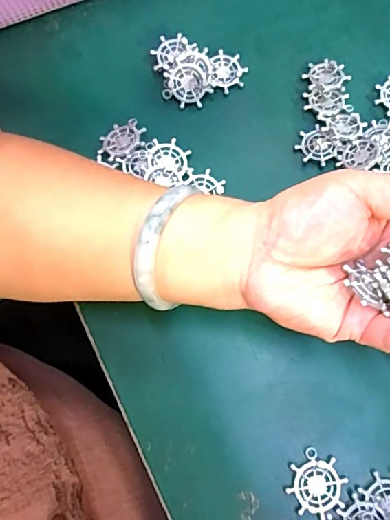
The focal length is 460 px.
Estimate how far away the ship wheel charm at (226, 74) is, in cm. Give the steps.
Edge pixels: (225, 54), (225, 95)
Physical size ≈ 2.9 cm
Apparent size = 95 − 54 = 41 px
Depth = focal length × physical size ÷ apparent size = 460 × 2.9 ÷ 41 = 32.5 cm
